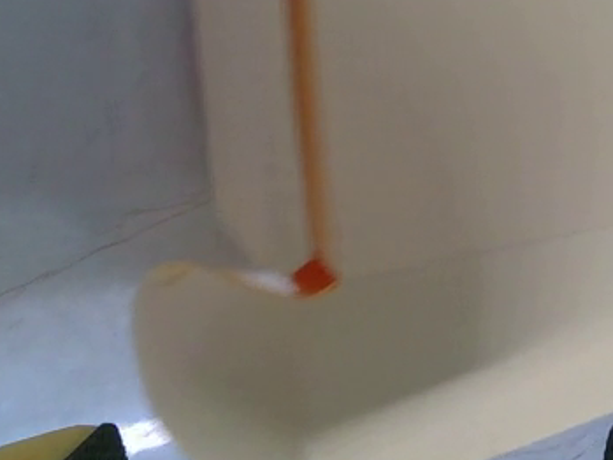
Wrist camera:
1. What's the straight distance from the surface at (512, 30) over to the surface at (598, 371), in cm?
6.0
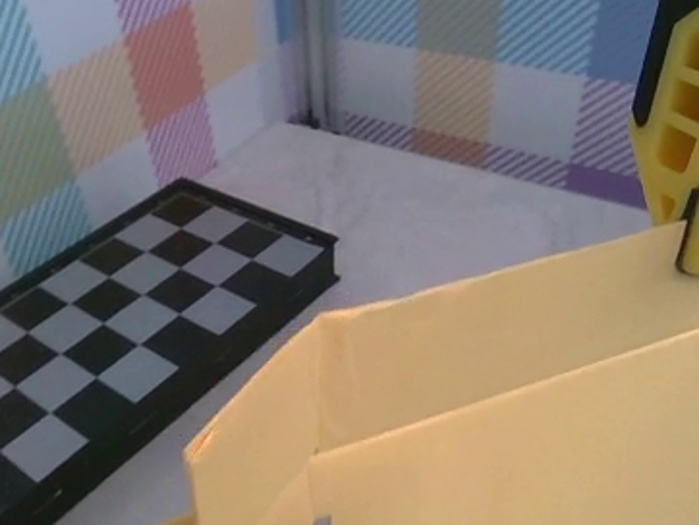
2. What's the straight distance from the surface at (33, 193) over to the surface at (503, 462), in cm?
51.2
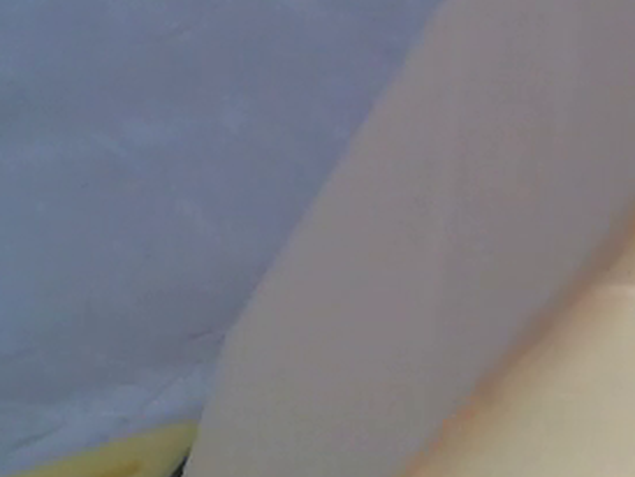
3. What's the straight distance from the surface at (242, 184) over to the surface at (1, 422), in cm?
5.7
